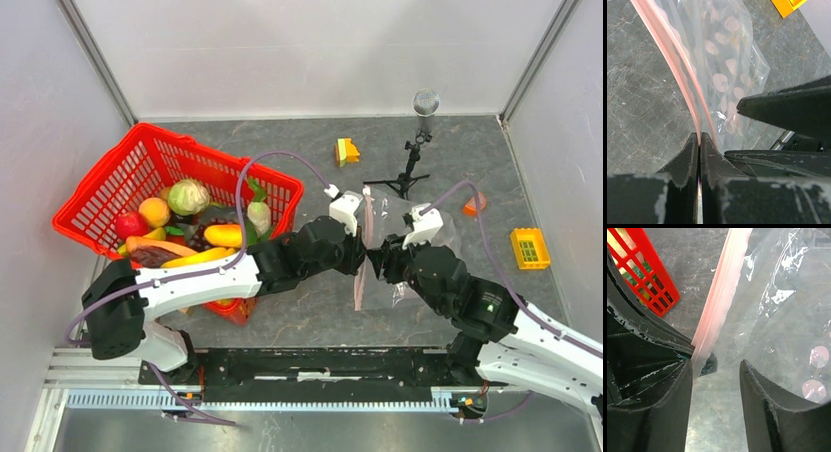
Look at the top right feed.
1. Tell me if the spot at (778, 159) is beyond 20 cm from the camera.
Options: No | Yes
No
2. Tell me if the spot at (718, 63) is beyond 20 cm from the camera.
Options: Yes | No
Yes
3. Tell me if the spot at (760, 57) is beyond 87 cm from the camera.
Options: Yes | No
No
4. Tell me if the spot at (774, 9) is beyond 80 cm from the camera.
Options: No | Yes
No
